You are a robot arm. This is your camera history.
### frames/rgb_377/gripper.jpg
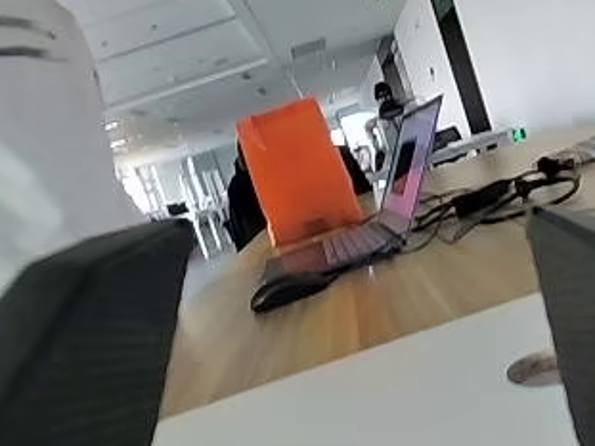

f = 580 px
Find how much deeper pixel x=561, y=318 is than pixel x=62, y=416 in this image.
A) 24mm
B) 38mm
A) 24mm
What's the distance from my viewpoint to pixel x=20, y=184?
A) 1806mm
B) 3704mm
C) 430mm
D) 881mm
D) 881mm
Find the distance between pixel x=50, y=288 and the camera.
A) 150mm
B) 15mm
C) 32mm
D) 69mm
D) 69mm
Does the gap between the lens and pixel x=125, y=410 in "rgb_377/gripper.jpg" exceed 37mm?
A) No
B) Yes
B) Yes
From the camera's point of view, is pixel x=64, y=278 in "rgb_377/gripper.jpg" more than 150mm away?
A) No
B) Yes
A) No
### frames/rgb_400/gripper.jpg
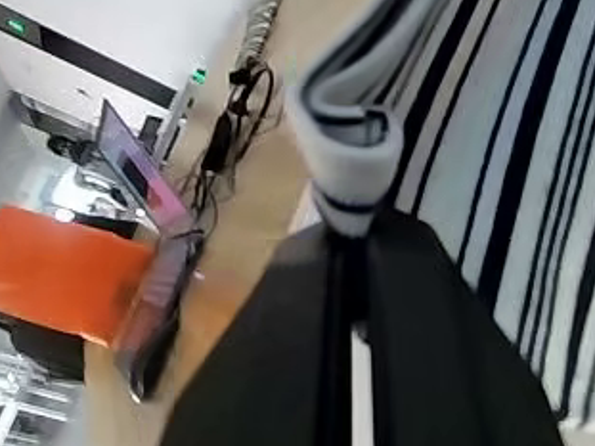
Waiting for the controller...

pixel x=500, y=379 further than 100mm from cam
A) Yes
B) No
B) No
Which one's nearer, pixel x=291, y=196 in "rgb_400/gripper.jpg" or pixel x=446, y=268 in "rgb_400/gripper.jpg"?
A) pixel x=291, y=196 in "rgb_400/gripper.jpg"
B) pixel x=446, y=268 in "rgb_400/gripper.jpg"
B) pixel x=446, y=268 in "rgb_400/gripper.jpg"
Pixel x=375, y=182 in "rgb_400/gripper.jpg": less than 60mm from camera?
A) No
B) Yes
A) No
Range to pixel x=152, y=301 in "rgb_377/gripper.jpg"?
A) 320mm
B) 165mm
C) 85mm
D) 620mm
C) 85mm
